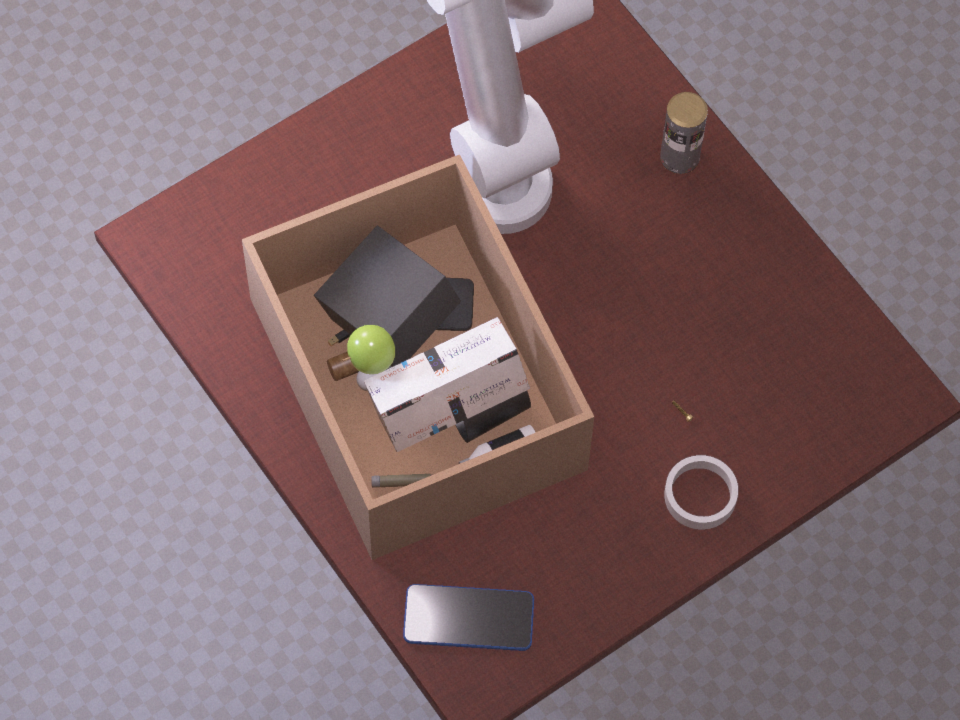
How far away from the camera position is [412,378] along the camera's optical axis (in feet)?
11.089

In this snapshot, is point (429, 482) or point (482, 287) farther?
point (482, 287)

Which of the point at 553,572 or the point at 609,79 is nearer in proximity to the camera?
the point at 553,572

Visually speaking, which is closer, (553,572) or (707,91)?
(553,572)

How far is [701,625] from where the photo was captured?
4173 millimetres

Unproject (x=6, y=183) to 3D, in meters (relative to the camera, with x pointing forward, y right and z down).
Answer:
(4.480, -0.776, -0.289)

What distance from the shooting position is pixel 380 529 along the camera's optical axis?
10.997 ft

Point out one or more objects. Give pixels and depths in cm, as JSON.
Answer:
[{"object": "phone", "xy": [468, 617], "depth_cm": 339.4}]

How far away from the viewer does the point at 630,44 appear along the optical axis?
3.754 metres

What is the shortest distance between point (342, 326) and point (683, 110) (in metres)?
0.525

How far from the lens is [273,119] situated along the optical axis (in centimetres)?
453.7

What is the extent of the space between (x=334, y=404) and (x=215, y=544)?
0.769 m

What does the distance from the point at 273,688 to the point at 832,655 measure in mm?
849

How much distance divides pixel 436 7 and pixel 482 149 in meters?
0.231

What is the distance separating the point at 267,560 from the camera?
4.209m

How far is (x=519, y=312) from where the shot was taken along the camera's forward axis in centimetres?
346.1

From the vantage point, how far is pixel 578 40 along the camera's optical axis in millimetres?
3756

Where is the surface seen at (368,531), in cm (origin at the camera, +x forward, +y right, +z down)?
(335.5, -13.7, 21.0)
